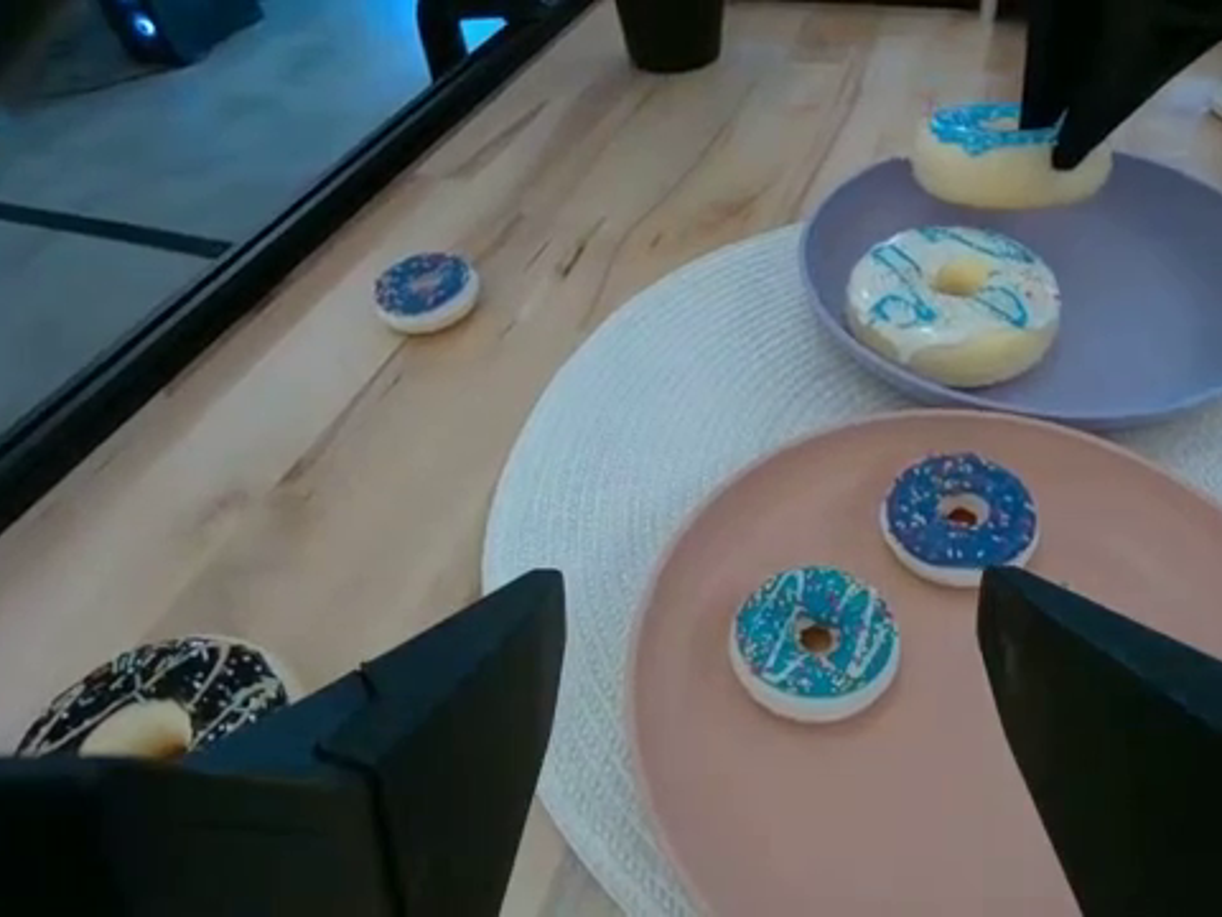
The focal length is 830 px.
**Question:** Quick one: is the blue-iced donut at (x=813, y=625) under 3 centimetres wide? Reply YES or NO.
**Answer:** NO

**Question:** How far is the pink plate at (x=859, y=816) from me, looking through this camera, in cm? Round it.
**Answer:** Roughly 21 centimetres

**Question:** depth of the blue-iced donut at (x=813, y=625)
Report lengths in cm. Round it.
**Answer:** Roughly 24 centimetres

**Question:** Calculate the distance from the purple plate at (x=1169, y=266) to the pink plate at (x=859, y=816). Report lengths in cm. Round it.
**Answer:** Roughly 29 centimetres

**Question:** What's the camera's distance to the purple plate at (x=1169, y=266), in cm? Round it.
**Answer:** Roughly 37 centimetres

